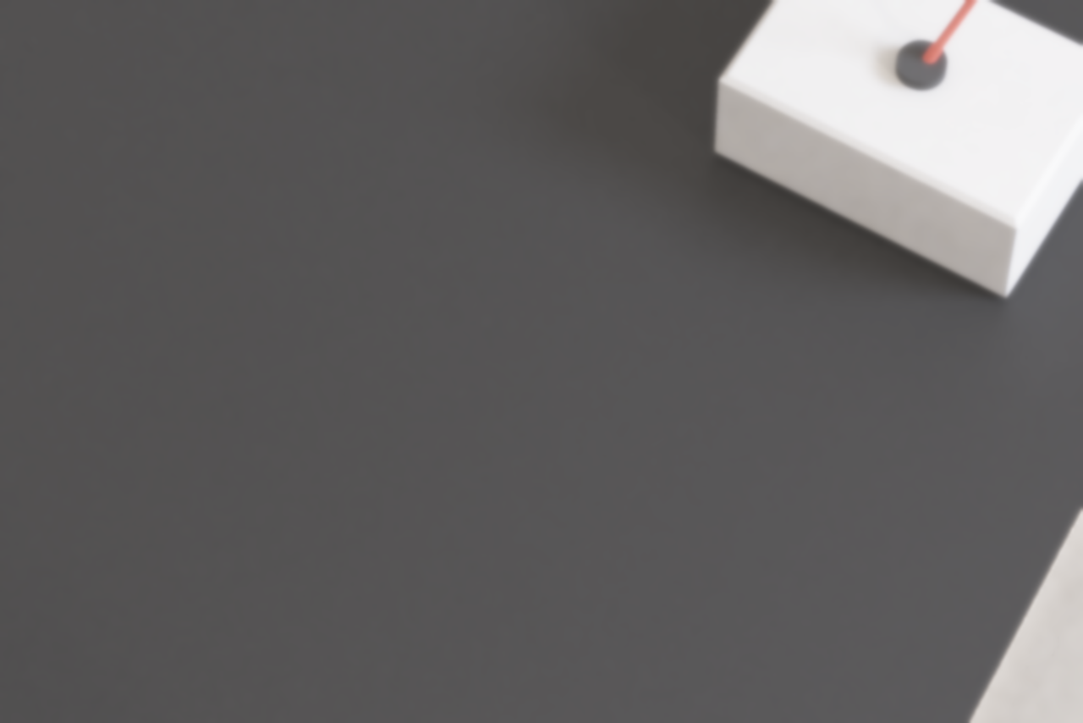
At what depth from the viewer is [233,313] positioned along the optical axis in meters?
1.30

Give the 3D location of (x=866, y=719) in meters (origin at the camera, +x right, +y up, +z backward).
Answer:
(0.095, -0.105, -1.236)

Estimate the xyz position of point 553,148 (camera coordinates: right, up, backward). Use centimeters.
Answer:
(0.4, 6.7, -133.2)

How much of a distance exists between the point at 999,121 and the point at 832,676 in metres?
0.18

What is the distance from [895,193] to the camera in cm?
128.9

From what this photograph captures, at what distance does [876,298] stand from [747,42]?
0.09 m

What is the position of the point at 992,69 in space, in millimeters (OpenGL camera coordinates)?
(139, 89, -1292)

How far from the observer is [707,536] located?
126.5 centimetres

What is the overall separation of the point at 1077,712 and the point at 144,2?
2.382ft

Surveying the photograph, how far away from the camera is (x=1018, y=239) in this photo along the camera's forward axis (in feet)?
4.18

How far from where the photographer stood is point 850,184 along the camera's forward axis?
1.30 meters

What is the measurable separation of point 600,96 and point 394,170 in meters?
0.07

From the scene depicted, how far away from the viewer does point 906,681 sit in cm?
124.1

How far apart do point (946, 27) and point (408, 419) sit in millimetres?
202

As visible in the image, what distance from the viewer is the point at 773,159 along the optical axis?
1313 millimetres

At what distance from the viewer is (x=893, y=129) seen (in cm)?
128.2

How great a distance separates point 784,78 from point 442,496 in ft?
0.54

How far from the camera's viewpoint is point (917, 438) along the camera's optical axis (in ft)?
4.20
